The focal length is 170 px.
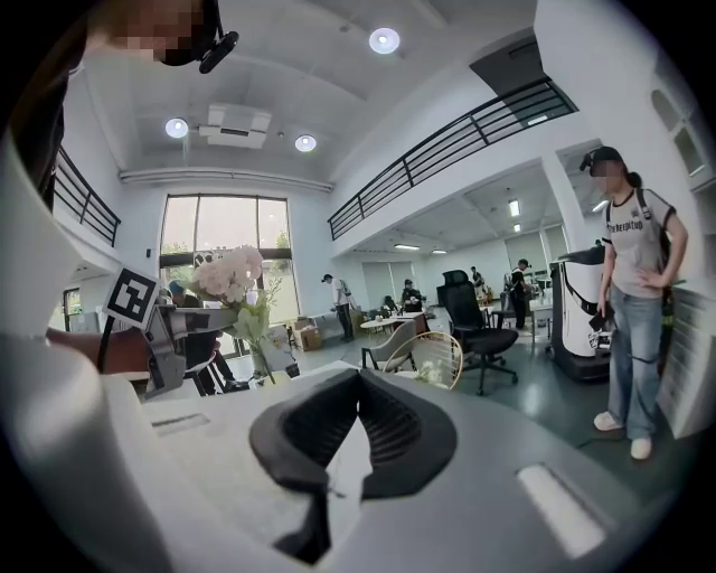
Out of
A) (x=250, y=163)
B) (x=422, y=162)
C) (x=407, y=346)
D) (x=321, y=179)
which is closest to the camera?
(x=407, y=346)

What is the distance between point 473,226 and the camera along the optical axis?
437.7 cm

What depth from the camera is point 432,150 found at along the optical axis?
260.7cm

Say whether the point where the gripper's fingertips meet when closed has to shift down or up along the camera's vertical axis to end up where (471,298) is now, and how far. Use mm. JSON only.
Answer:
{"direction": "down", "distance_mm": 97}

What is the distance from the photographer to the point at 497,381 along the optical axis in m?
1.36

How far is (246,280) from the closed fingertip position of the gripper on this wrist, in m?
0.21

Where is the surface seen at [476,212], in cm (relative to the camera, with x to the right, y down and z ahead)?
(285.3, -178.7, 346.3)

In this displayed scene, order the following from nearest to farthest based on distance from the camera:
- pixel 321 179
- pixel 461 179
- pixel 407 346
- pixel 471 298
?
pixel 407 346 → pixel 471 298 → pixel 461 179 → pixel 321 179

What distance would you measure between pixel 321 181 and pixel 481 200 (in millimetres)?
4910

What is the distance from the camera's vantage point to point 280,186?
4.74m

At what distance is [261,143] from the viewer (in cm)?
332.3

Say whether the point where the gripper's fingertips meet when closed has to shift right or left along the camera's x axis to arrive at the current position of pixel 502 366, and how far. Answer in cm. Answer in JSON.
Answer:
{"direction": "right", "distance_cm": 163.7}

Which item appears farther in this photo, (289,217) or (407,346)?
(289,217)

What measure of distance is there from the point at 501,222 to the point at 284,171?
6849 millimetres

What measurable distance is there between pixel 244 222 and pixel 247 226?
0.573ft

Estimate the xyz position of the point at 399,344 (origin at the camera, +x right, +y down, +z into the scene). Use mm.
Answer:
(315, 459, 1252)

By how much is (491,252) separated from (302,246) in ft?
21.17

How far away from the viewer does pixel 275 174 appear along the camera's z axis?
4.26 meters

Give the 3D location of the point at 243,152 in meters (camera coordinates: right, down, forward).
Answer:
(-3.447, -3.937, 3.655)

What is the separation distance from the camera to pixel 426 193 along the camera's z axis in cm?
273.2

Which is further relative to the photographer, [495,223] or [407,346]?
[495,223]

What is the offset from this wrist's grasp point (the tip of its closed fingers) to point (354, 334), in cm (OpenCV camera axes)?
(-15.5, 146.4, 498.9)

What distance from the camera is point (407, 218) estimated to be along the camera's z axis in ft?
10.72

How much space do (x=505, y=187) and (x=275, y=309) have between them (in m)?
6.33

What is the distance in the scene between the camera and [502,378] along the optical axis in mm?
1360

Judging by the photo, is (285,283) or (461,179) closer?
(461,179)

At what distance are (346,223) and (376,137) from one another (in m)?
2.58
